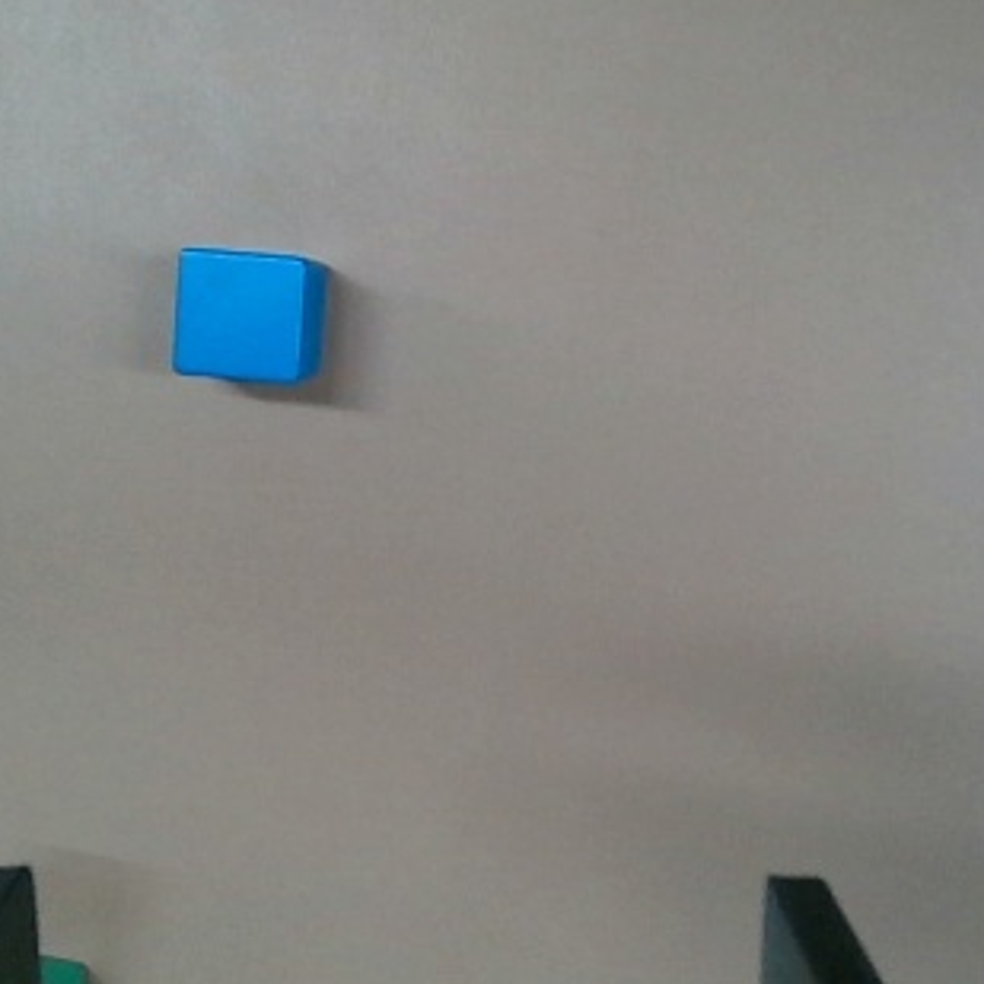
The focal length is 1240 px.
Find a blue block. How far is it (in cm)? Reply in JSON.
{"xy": [249, 307], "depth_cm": 47.2}
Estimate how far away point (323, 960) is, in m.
0.555
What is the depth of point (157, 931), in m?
0.555
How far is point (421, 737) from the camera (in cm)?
54.1
